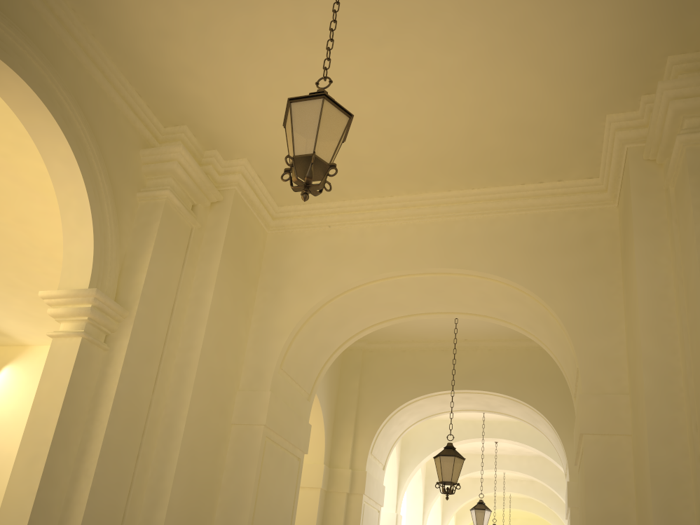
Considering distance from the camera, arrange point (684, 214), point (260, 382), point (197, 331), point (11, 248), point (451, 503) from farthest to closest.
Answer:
1. point (451, 503)
2. point (11, 248)
3. point (260, 382)
4. point (197, 331)
5. point (684, 214)

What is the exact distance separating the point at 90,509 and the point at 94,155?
3.46 m

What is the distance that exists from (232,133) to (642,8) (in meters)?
4.30

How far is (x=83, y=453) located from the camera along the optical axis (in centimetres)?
561

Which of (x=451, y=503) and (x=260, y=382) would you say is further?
(x=451, y=503)

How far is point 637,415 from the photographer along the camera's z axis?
5583 millimetres

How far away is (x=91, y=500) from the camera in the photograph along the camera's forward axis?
5387 mm

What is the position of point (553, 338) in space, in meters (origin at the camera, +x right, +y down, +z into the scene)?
(2.50, 0.94, 7.50)

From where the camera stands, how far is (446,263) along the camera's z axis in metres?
7.60

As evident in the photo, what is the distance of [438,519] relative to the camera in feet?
72.2

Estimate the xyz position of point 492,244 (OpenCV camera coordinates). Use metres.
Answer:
(1.72, -0.21, 7.56)

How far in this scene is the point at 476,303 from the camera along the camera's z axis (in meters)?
8.17

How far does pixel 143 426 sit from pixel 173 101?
355 cm

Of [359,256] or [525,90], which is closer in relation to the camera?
[525,90]

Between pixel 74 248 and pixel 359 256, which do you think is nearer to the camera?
pixel 74 248

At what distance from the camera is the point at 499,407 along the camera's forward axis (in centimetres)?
1182

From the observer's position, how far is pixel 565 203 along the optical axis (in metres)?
7.47

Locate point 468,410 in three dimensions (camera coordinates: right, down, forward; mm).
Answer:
(2456, 3040, 12399)

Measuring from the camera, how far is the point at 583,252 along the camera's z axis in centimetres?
715

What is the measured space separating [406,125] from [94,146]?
325 centimetres

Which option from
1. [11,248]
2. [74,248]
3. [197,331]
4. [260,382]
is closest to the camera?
[74,248]

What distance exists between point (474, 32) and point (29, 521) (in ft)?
19.1

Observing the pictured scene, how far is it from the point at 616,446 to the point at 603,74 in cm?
359
